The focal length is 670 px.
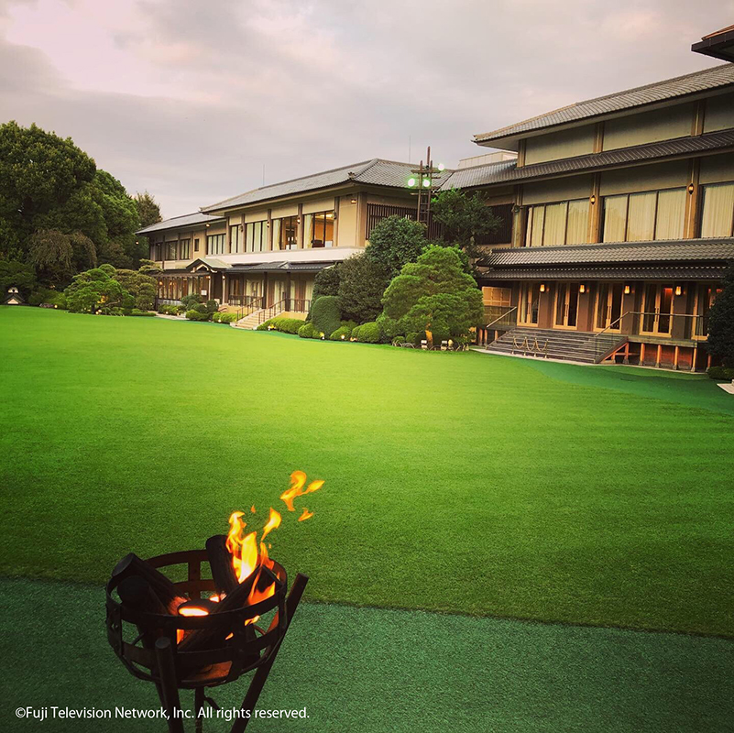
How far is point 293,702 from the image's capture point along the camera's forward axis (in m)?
3.20

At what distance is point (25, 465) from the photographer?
689cm

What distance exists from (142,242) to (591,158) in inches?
1919

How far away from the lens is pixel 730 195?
22.0m

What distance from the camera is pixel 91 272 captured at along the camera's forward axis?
43031mm

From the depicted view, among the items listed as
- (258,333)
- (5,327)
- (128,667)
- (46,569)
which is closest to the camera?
(128,667)

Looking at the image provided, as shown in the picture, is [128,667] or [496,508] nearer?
[128,667]

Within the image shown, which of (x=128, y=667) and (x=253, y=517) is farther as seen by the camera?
(x=253, y=517)

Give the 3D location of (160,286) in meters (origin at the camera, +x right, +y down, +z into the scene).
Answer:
(-18.80, -7.31, 60.66)

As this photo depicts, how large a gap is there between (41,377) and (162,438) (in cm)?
606

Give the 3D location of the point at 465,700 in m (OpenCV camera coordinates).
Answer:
(0.49, 1.64, 3.26)

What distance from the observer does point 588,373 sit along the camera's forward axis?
19234mm

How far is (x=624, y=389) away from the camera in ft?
50.7

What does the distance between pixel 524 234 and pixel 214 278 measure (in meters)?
29.6

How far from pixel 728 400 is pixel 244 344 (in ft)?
55.4

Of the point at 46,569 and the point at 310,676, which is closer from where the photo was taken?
the point at 310,676

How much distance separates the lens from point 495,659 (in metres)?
3.65

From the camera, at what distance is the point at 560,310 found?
90.8ft

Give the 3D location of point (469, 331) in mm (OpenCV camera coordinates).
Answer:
(4198, -1443, 27219)

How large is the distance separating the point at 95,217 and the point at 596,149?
3931 centimetres

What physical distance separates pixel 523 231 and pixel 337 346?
10.3 meters

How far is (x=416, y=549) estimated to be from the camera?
202 inches

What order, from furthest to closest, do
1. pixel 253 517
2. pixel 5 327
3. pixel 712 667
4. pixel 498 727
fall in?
pixel 5 327, pixel 253 517, pixel 712 667, pixel 498 727
